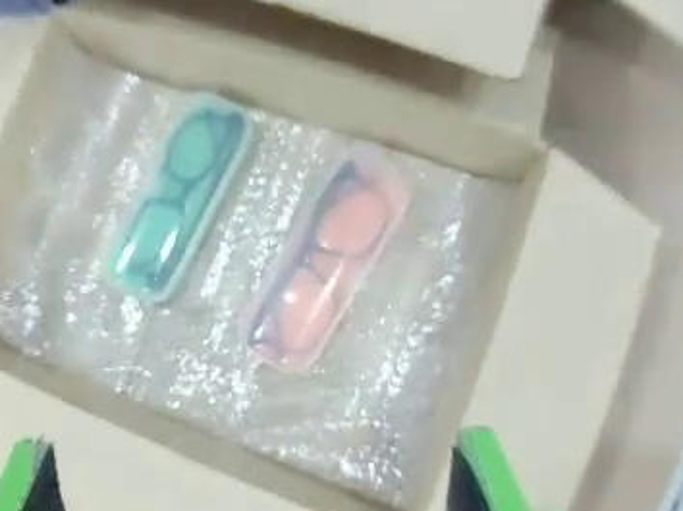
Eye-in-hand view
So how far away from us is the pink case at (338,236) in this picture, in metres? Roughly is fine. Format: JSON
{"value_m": 0.51}

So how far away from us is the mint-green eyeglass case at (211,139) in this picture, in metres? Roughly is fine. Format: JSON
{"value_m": 0.53}

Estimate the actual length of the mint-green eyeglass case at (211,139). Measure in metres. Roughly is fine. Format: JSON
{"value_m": 0.17}

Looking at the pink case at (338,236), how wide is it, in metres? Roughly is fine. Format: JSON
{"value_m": 0.06}

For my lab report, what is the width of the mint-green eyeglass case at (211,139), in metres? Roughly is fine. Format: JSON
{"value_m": 0.06}

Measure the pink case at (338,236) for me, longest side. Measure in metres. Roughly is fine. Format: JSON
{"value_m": 0.17}

